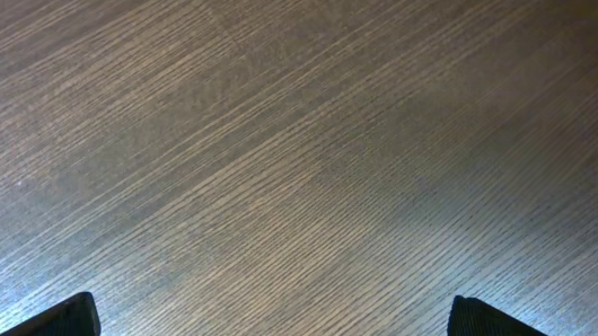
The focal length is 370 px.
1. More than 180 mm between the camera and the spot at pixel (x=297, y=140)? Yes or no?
yes
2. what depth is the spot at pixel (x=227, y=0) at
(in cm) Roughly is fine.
25
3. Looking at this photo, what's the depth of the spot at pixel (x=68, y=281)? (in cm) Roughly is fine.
21
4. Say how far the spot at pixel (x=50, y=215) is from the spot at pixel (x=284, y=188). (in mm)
145
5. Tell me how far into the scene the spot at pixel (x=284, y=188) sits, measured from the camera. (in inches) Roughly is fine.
9
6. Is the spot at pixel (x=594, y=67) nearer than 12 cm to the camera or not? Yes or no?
no
